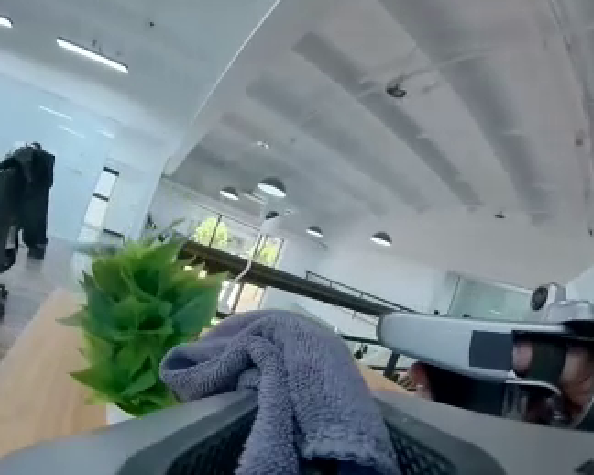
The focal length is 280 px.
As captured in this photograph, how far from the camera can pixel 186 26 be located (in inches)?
129.12

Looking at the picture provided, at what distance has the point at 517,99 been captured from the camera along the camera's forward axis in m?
2.495

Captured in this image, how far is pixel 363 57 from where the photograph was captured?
305.2 cm

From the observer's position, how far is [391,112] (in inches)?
151.91

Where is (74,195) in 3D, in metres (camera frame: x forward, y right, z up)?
(4.052, -3.815, 0.777)

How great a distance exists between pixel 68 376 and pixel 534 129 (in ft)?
14.491

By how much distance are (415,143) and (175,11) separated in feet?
13.273

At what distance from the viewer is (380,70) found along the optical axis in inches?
123.93

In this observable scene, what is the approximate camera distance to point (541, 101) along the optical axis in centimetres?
230.8

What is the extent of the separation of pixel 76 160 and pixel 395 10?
510.0 cm

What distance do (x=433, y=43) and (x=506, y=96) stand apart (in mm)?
1081

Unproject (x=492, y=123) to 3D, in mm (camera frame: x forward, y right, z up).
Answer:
(3061, 2532, 1533)

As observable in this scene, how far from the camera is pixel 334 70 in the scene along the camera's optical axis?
3.371m

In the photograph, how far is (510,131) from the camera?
301.4 centimetres

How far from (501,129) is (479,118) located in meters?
0.375

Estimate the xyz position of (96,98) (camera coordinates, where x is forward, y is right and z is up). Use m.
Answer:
(4.051, -3.513, 2.494)

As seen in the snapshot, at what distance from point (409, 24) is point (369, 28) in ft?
1.693

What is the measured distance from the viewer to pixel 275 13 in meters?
1.162
